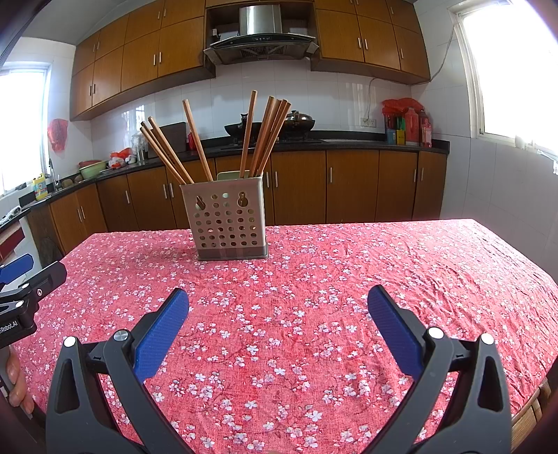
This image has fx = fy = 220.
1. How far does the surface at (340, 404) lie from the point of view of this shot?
0.14 m
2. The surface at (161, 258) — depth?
0.39 m
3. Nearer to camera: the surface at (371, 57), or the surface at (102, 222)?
The surface at (371, 57)
